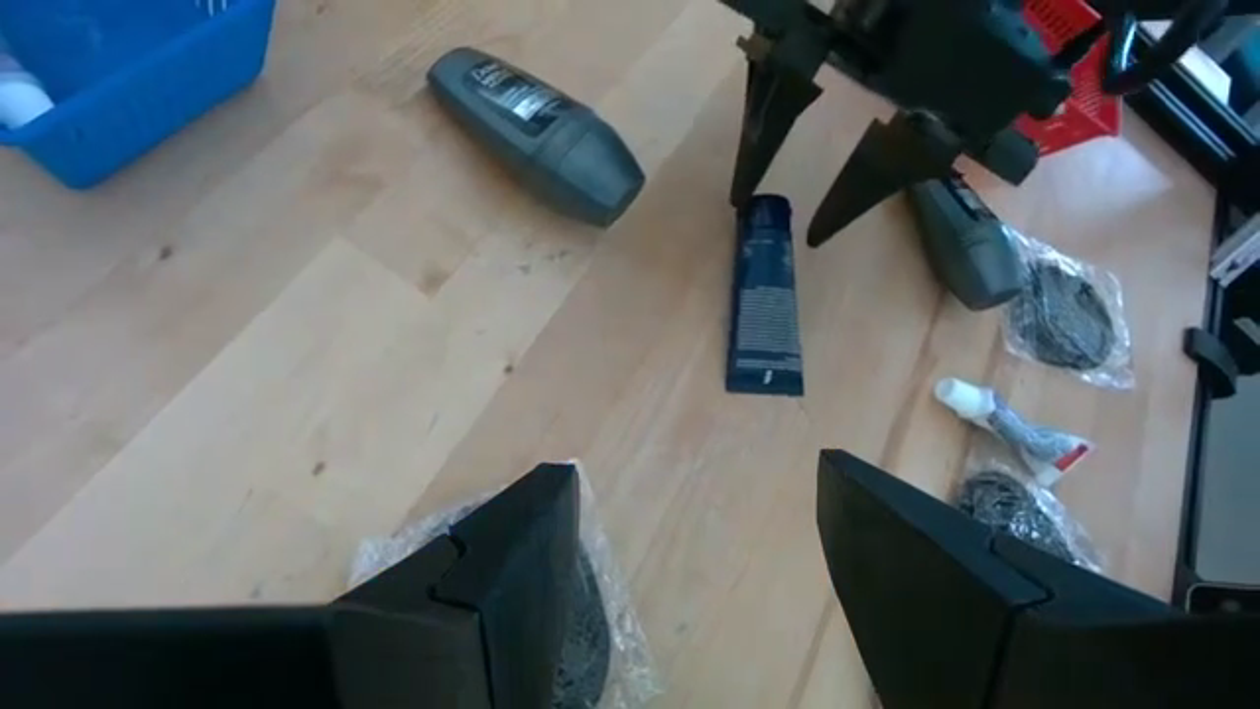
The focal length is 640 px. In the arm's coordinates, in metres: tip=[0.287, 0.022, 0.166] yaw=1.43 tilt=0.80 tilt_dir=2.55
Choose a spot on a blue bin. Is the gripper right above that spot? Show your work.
Blue bin: pixel (193, 62)
Going straight down, the gripper lands at: (485, 544)
Error right in the picture: about -0.127 m
Error up in the picture: about 0.160 m
Picture right, in the arm's axes = (cos(yaw), sin(yaw)) = (cos(1.43), sin(1.43)) = (0.140, 0.990)
Picture up, in the arm's axes = (-sin(yaw), cos(yaw)) = (-0.990, 0.140)
Move = error right * picture right + error up * picture up = -0.127 * (0.140, 0.990) + 0.160 * (-0.990, 0.140) = (-0.176, -0.103) m
New position = tip + move = (0.287, 0.022) + (-0.176, -0.103) = (0.111, -0.081) m
Distance to move = sqrt((-0.176)^2 + (-0.103)^2) = 0.204 m
Lined up (within 0.02 m)? 0.204 >= 0.02, so no
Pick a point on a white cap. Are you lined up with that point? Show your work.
White cap: pixel (959, 394)
Going straight down, the gripper lands at: (485, 544)
Error right in the picture: about 0.255 m
Error up in the picture: about 0.088 m
Picture right, in the arm's axes = (cos(yaw), sin(yaw)) = (cos(1.43), sin(1.43)) = (0.140, 0.990)
Picture up, in the arm's axes = (-sin(yaw), cos(yaw)) = (-0.990, 0.140)
Move = error right * picture right + error up * picture up = 0.255 * (0.140, 0.990) + 0.088 * (-0.990, 0.140) = (-0.051, 0.265) m
New position = tip + move = (0.287, 0.022) + (-0.051, 0.265) = (0.236, 0.287) m
Distance to move = sqrt((-0.051)^2 + 0.265^2) = 0.270 m
Lined up (within 0.02 m)? 0.270 >= 0.02, so no
